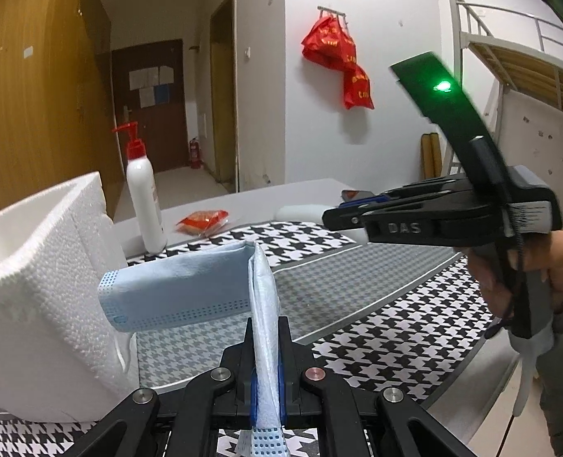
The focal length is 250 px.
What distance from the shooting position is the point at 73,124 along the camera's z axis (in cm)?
120.2

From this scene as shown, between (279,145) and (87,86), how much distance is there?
184.6cm

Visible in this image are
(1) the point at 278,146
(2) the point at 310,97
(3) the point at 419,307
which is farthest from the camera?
(1) the point at 278,146

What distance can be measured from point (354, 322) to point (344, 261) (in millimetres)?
113

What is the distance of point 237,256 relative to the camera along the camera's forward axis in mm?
110

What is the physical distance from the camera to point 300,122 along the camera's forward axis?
136.1 centimetres

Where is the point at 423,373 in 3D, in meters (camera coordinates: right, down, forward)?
(0.144, 0.137, 0.191)

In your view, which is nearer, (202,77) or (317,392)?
(317,392)

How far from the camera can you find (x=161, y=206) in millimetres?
2376

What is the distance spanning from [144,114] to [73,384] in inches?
152.06

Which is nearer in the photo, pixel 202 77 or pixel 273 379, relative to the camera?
pixel 273 379

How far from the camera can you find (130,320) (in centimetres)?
10.5

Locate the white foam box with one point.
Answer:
[18, 294]

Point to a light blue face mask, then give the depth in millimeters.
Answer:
(190, 294), 112 millimeters

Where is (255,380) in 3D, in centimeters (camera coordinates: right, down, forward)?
(-0.8, 5.0, 7.2)

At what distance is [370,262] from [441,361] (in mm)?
179

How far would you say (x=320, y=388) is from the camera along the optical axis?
67 mm

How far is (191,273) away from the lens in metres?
0.109

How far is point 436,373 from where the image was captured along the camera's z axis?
18.8 centimetres
